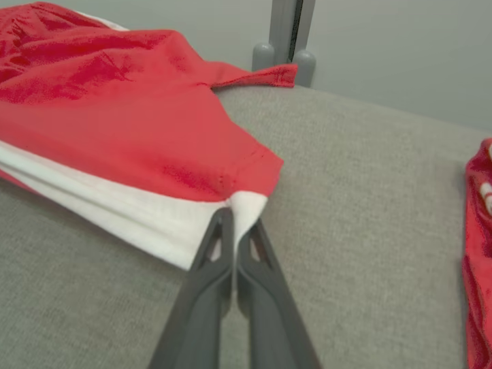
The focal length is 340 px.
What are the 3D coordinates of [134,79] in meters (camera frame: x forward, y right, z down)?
(0.272, -0.091, -0.085)

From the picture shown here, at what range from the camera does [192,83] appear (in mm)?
273

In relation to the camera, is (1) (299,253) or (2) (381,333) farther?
(1) (299,253)

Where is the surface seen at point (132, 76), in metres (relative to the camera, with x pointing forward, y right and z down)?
(0.275, -0.093, -0.089)

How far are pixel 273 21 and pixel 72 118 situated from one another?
41.9 centimetres

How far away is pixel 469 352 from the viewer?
156mm

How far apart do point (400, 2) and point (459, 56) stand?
11.5 cm

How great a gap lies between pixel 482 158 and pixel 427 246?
7.8 centimetres

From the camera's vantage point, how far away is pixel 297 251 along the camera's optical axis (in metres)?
0.19

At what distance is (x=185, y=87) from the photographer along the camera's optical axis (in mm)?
268

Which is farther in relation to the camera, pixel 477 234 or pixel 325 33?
pixel 325 33

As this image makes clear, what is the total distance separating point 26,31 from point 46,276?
23.0 cm

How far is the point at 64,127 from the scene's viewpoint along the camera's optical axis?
0.20 metres

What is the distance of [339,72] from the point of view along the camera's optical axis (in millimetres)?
565

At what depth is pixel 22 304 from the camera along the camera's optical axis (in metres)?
0.16

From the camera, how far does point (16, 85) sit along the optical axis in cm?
24.1

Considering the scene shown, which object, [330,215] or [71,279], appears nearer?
[71,279]
